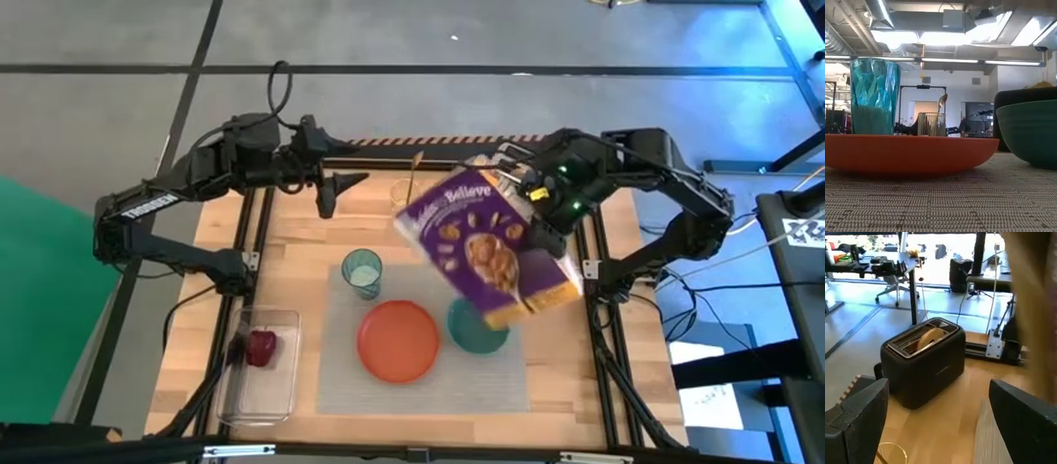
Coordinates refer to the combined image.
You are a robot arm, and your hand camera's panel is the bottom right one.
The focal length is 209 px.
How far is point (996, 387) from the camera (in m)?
0.10
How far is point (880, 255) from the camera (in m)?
2.23
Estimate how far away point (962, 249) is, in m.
3.26
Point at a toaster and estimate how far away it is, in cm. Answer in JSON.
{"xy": [923, 361], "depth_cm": 51.2}
